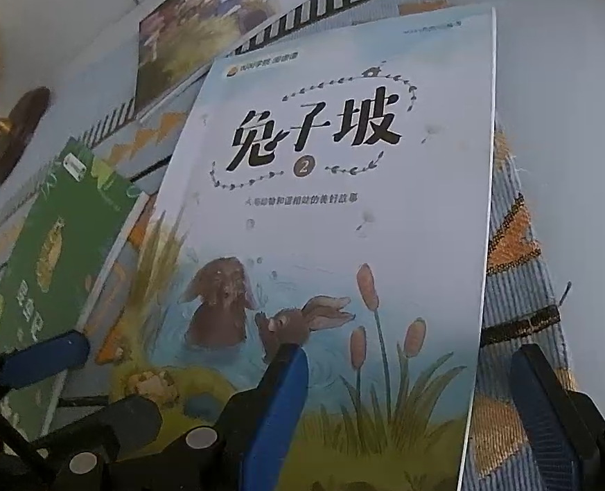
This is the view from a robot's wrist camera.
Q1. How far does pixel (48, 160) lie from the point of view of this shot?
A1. 14.0 in

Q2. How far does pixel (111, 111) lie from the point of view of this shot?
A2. 12.2 in

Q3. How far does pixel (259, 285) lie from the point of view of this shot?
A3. 6.5 in

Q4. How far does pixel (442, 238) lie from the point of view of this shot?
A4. 5.3 in

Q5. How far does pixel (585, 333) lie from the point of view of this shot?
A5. 4.0 in

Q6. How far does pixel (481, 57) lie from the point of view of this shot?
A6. 6.0 in

